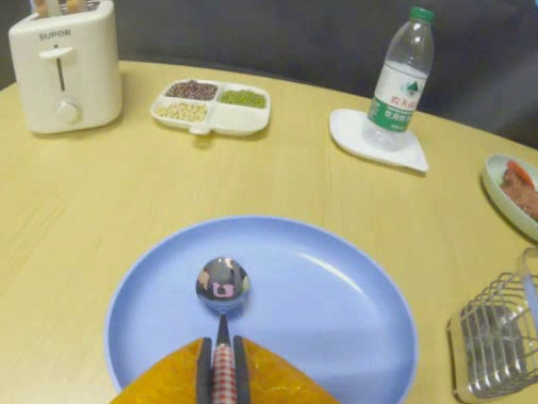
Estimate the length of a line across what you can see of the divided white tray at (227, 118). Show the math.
Physical size ≈ 16.1 cm
Opposite edges: (154, 102), (269, 114)
Apparent size = √((269 - 154)² + (114 - 102)²) = 116 px
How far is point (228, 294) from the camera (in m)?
0.213
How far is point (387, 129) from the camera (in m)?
0.442
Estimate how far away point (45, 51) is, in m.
0.305
